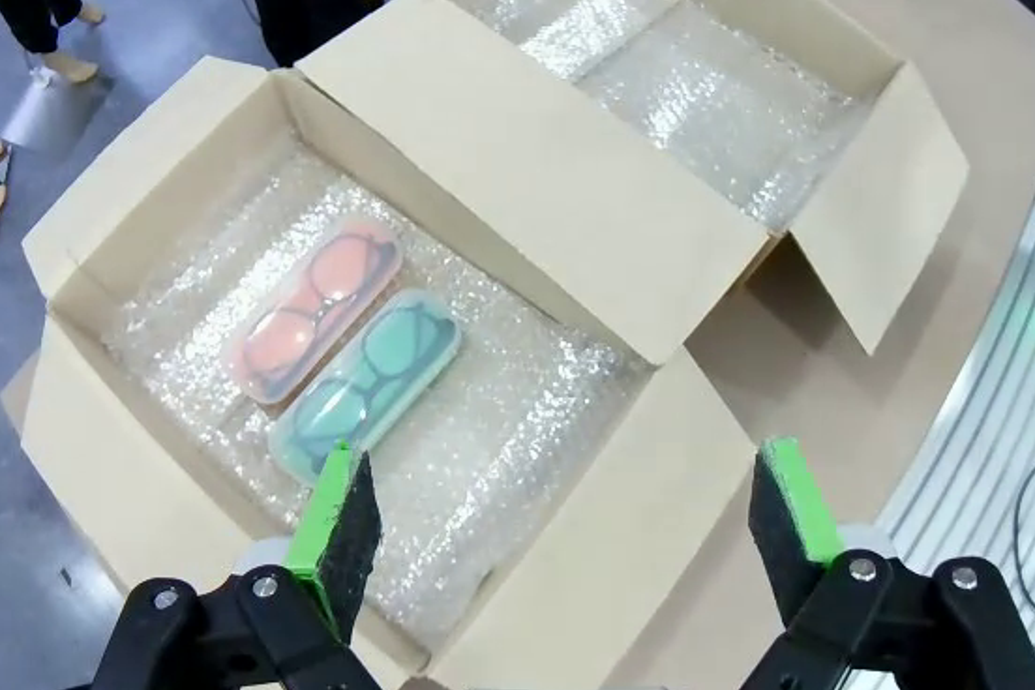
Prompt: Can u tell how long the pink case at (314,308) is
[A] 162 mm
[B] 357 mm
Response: [A]

